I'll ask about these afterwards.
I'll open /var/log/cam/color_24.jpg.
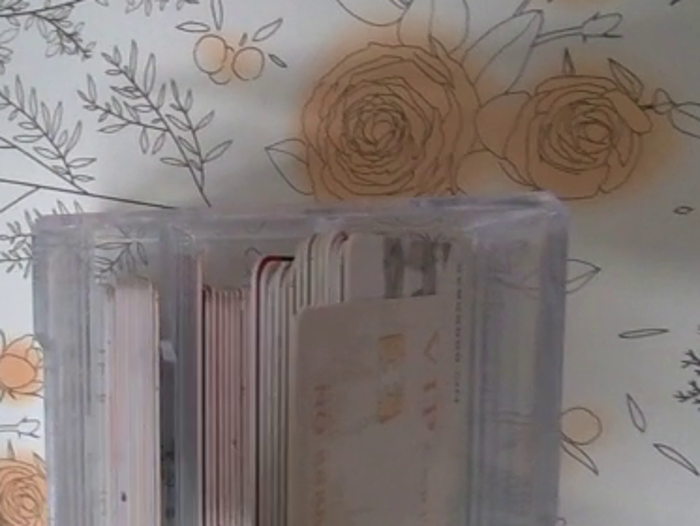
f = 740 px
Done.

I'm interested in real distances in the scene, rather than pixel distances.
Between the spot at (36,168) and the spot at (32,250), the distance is 2cm.
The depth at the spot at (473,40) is 17cm.
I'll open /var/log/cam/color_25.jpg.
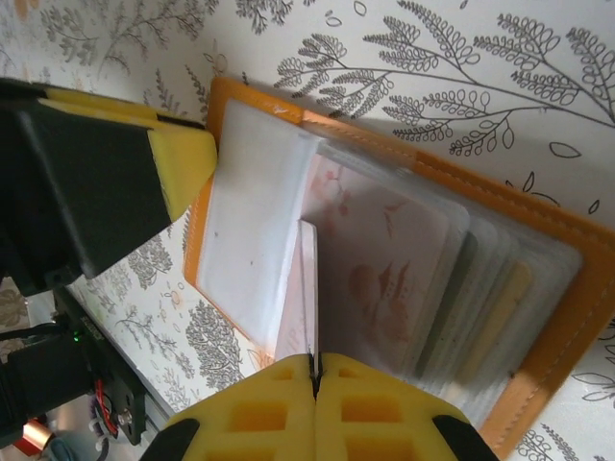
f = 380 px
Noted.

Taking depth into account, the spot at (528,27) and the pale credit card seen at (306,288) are 9cm apart.
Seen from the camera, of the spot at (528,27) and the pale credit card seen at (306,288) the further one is the pale credit card seen at (306,288).
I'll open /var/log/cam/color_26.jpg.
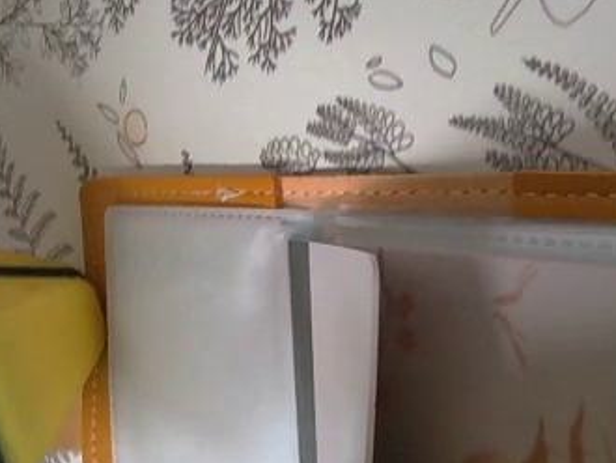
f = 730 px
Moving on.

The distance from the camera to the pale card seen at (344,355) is 11cm.
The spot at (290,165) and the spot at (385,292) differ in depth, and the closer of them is the spot at (385,292).
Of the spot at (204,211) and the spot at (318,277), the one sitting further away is the spot at (204,211).
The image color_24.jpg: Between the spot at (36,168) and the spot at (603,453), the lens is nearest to the spot at (603,453).
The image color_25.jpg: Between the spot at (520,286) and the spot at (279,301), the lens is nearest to the spot at (520,286).
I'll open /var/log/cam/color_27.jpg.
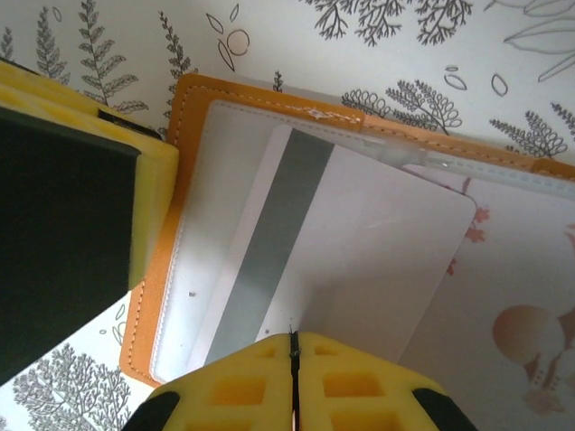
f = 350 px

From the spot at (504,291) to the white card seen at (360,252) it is 4cm.
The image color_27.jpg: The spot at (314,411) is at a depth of 6cm.
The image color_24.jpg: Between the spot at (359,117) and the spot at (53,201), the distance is 9cm.
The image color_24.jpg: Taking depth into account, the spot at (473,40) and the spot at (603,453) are 9cm apart.
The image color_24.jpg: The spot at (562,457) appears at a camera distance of 16cm.
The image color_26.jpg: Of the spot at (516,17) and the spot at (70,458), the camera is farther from the spot at (70,458).
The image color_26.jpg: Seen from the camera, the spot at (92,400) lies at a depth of 17cm.
